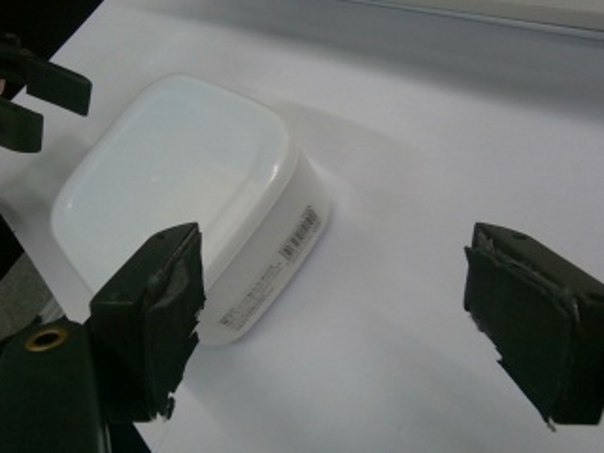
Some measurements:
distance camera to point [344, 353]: 0.189 metres
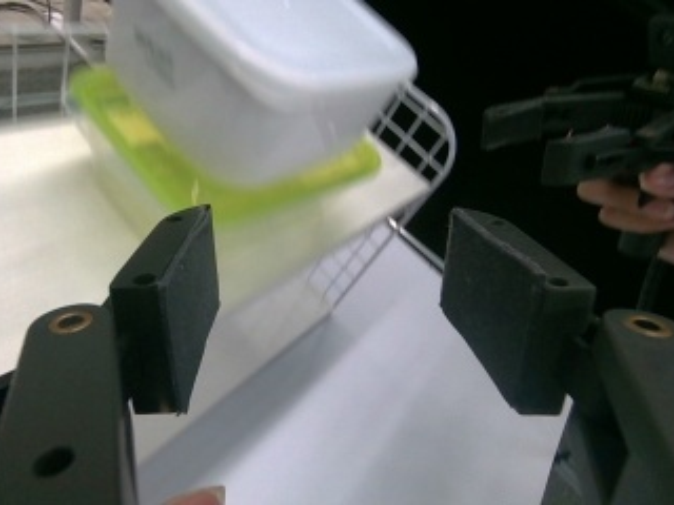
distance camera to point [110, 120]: 0.202 metres
